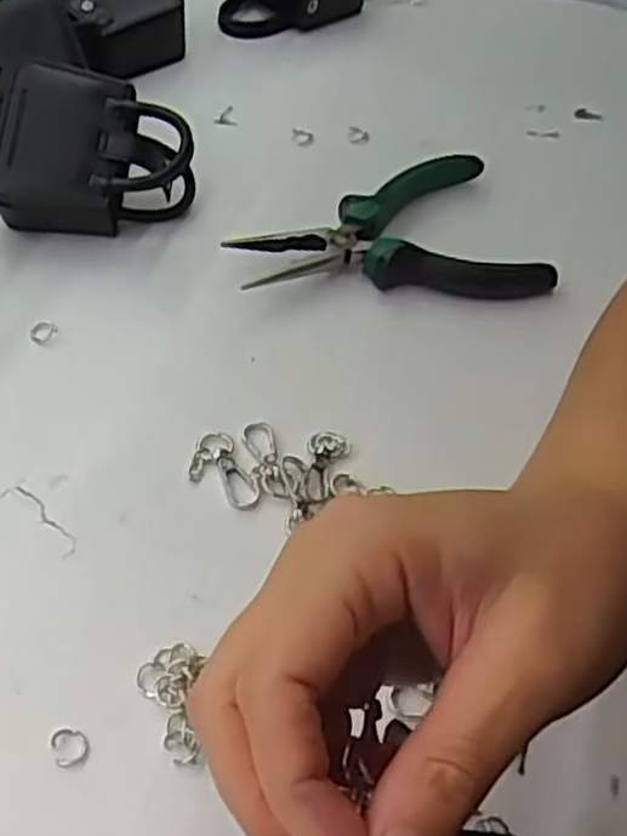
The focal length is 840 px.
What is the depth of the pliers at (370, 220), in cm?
43.2
